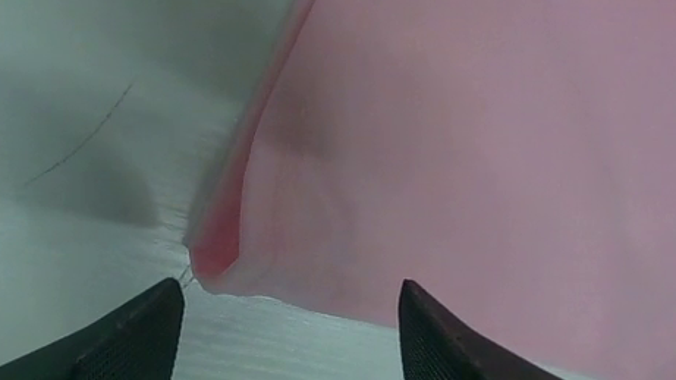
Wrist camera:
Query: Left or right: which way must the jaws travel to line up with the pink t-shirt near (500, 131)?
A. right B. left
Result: A.
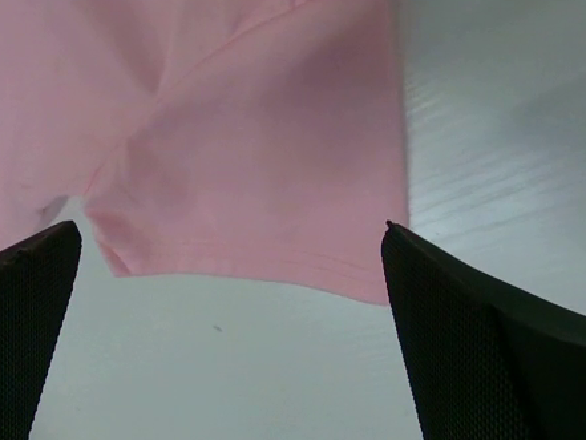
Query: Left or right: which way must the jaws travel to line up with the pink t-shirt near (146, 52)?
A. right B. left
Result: B.
